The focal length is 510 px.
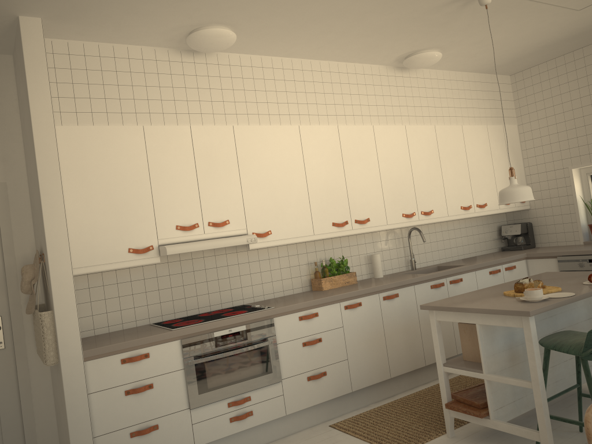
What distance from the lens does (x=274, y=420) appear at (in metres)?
3.66

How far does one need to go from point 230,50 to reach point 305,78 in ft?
2.35

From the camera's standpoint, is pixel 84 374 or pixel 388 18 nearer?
pixel 84 374

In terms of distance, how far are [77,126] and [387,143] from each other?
8.75 ft

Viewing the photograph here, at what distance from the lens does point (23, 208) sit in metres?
3.41

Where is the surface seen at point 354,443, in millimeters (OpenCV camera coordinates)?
(391, 1502, 3416)

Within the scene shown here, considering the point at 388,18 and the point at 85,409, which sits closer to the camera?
the point at 85,409

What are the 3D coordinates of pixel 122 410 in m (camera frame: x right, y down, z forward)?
(-1.04, 1.15, 3.08)

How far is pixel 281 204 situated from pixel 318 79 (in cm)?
117

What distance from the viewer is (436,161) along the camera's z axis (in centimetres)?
504

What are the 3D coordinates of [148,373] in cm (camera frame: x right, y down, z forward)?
(-92, 96, 318)

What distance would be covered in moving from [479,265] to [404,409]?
1657 mm

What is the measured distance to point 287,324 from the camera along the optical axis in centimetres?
373

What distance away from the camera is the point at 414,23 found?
12.8 ft

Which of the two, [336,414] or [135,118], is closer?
[135,118]

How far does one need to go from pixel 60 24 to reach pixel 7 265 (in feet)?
5.13

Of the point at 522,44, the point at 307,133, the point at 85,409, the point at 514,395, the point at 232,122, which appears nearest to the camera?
the point at 85,409

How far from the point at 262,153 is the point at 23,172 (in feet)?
5.51

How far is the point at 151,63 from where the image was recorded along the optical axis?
364cm

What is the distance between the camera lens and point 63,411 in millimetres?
2998

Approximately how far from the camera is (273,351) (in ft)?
11.9

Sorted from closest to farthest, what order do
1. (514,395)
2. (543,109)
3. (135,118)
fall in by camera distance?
(514,395), (135,118), (543,109)

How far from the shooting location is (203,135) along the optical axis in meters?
3.78
